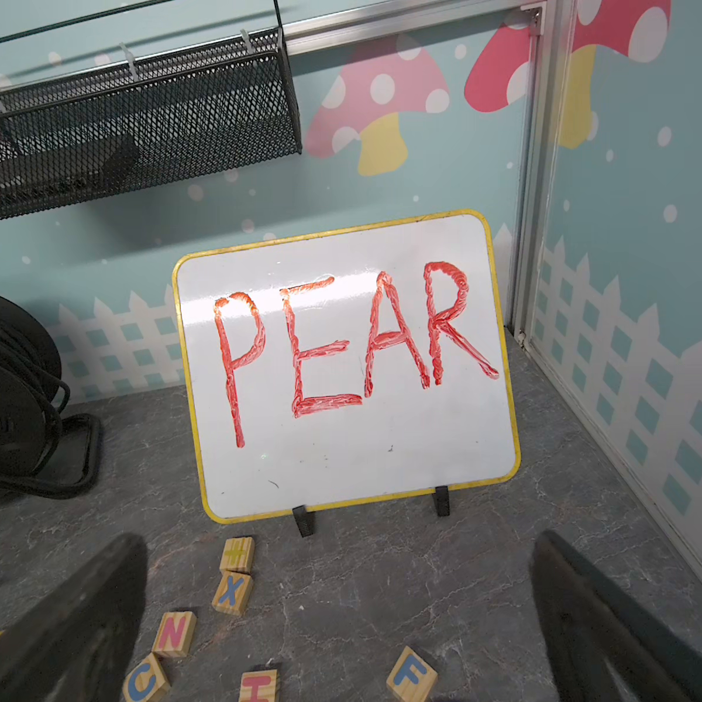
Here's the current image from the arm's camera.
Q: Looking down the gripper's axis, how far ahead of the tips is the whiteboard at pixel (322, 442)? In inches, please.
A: The whiteboard at pixel (322, 442) is 11.0 in ahead.
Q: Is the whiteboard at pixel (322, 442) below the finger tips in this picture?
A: No.
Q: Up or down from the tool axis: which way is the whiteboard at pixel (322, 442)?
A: Move the gripper down.
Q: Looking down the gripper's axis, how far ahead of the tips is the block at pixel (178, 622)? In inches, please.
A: The block at pixel (178, 622) is 6.3 in ahead.
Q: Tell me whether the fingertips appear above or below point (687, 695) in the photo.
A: In the photo, the fingertips are above point (687, 695).
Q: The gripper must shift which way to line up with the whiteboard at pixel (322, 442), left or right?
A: Confirmed: left.
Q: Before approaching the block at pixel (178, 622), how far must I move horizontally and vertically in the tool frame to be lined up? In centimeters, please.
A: It's 15.5 cm left and 30.4 cm down in the gripper's frame.
